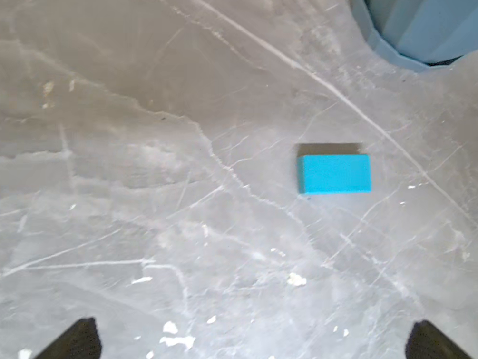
Which way should the end effector shift to line up with the teal building block at x=334, y=174, left or right?
Answer: right
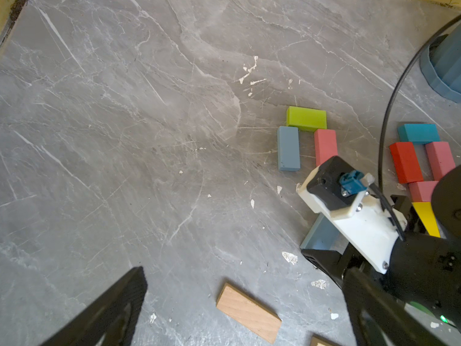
Which way should the end effector shift to line up with the pink block at x=326, y=144, left or right?
Answer: right
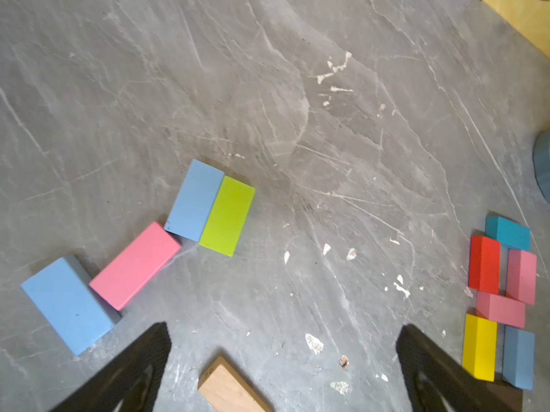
Which way should the end effector shift to line up with the loose pink block at x=134, y=265, left or right?
Answer: left
